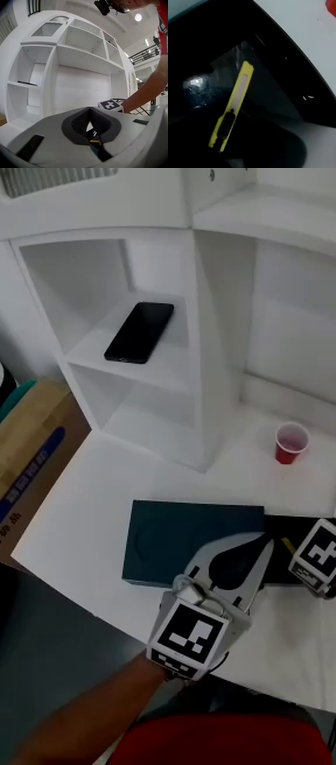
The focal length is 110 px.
From the camera, how far is the yellow utility knife at column 232, row 104 (m)? Round it. Leave out the unit.
0.11
Which one's nearer, point column 241, row 83 or point column 324, row 33?
point column 241, row 83
what depth is point column 313, row 1 at
Report lengths in m. Round it. Leave out the unit.
0.15
From point column 330, row 43, how far is the yellow utility knife at column 232, row 104 (m)? Round it. Leave out the unit.
0.15
I need the actual distance from point column 241, row 83 to point column 313, row 1, not the on-screen one. Report lengths in m. Round it. Leave out the unit.
0.18
